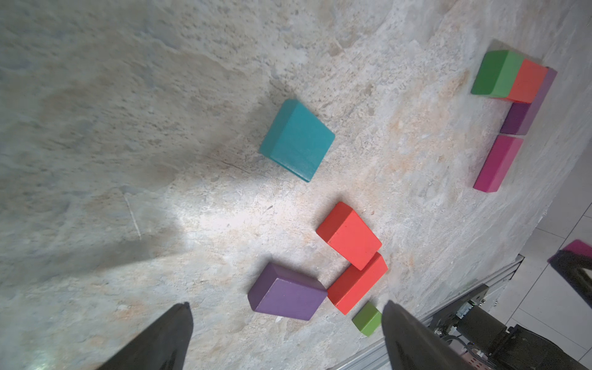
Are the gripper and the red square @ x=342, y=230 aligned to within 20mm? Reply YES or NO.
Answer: NO.
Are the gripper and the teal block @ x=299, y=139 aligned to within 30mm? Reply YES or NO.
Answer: NO.
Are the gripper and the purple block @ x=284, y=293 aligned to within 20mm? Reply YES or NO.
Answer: NO.
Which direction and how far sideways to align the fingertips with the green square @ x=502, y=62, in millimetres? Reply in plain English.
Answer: Taken left-right from the claw, the green square @ x=502, y=62 is located 165mm to the right.
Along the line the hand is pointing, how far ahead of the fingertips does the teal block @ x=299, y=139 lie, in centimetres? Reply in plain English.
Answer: The gripper's remaining advance to be level with the teal block @ x=299, y=139 is 4.1cm.
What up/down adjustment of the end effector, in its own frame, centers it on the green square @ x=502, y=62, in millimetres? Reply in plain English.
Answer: In the gripper's frame, the vertical correction needed to align with the green square @ x=502, y=62 is 101mm up.
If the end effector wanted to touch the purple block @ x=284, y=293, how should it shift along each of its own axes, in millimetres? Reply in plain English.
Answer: In the end effector's own frame, reaching the purple block @ x=284, y=293 takes a move of 2mm to the left, 35mm down and 36mm forward.
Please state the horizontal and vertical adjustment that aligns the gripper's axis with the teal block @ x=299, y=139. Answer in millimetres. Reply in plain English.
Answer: To line the gripper up with the teal block @ x=299, y=139 in its own frame, it should move 5mm to the right and 64mm up.
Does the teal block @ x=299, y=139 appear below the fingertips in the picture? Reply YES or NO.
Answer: NO.
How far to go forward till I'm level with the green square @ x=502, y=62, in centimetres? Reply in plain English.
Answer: The green square @ x=502, y=62 lies ahead of the gripper tips, along the gripper axis, by 12.2cm.
